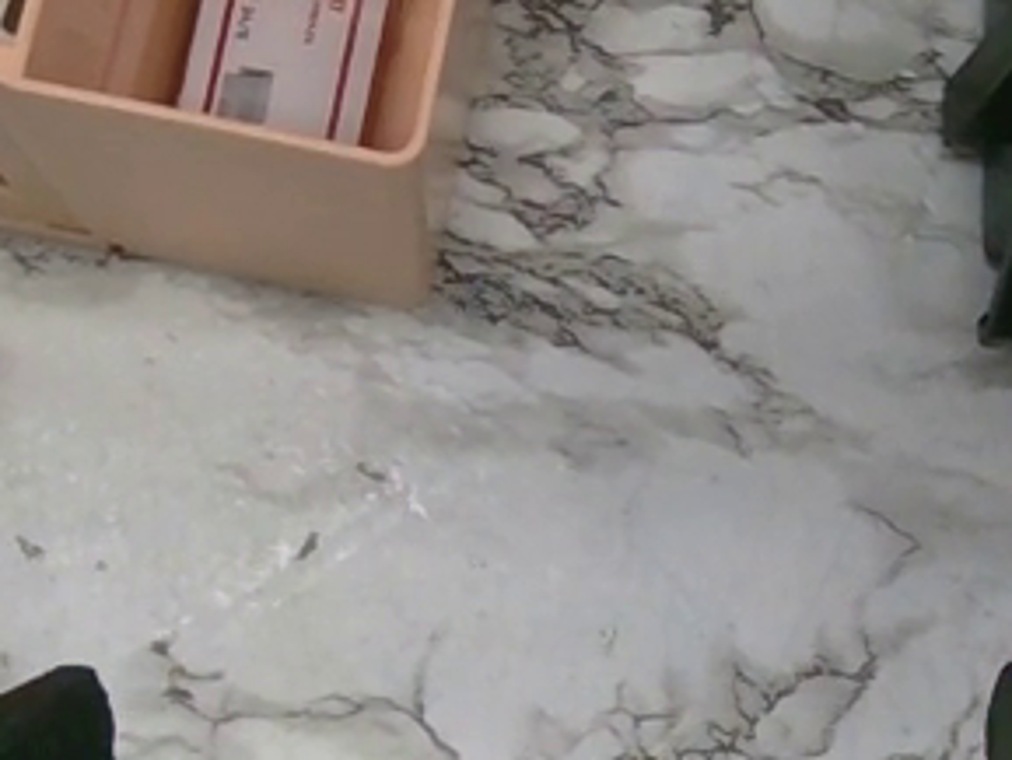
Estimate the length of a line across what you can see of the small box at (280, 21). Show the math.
Real span ≈ 3.8 cm
Edge pixels: (200, 4), (381, 43)
Span in the image = √((381 - 200)² + (43 - 4)²) = 185 px
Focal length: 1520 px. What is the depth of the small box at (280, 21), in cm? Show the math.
Distance from the camera = focal length × real span / span in the image = 1520 × 3.8 / 185 = 31.2 cm
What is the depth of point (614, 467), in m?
0.321
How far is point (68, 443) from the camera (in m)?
0.310
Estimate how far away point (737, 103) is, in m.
0.335
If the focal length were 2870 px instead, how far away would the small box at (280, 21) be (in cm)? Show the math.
Distance from the camera = focal length × real span / span in the image = 2870 × 3.8 / 185 = 59.0 cm
